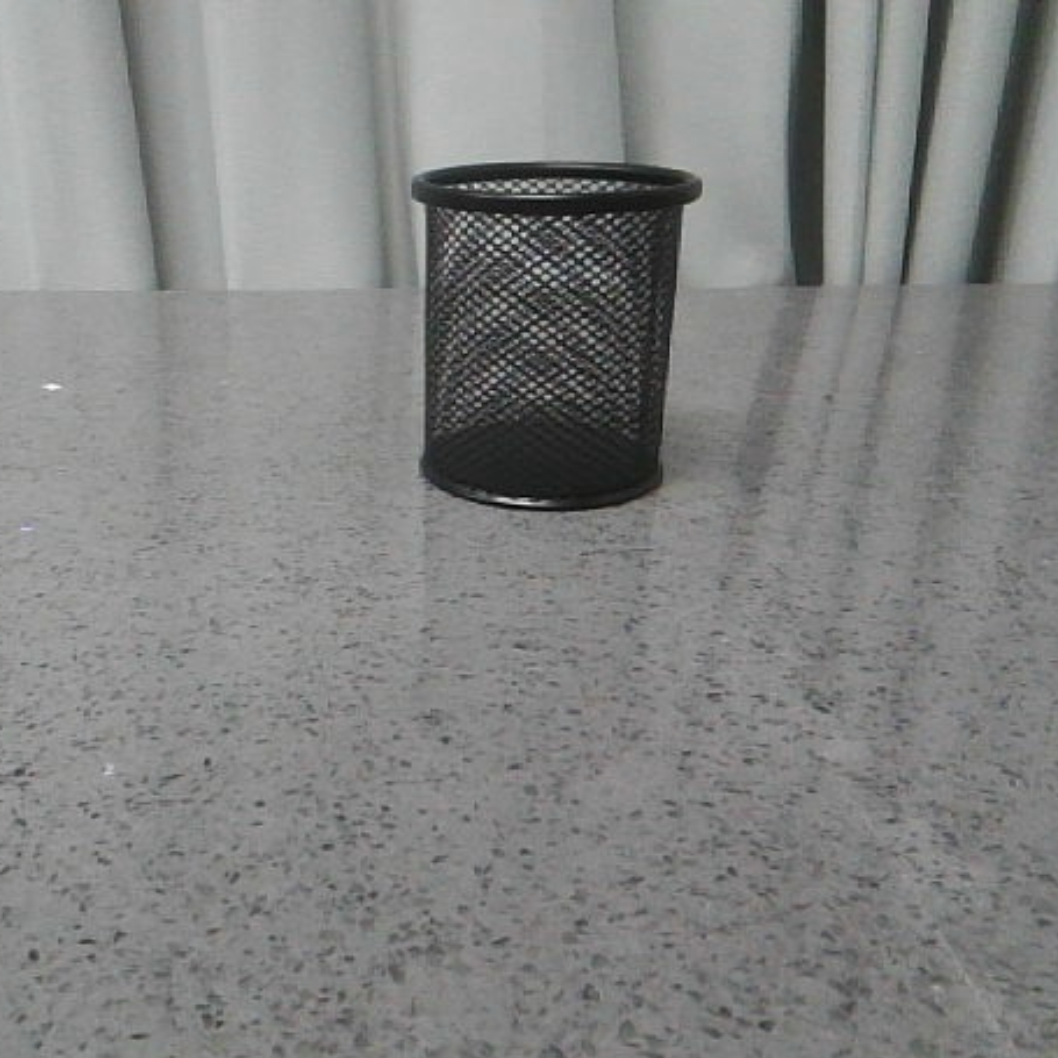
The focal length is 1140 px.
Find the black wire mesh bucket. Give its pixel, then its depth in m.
(545, 312), 0.334 m
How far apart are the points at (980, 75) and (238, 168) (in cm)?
42.8
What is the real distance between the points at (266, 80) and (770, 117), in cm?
29.5
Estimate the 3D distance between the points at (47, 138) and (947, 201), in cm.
52.7
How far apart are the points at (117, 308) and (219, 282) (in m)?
0.07
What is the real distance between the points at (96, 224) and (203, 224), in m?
0.07
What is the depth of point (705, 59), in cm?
66.8
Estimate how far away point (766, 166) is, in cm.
68.2
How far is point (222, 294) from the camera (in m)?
0.72
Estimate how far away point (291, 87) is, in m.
0.63
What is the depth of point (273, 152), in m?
0.64
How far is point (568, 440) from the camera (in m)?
0.35
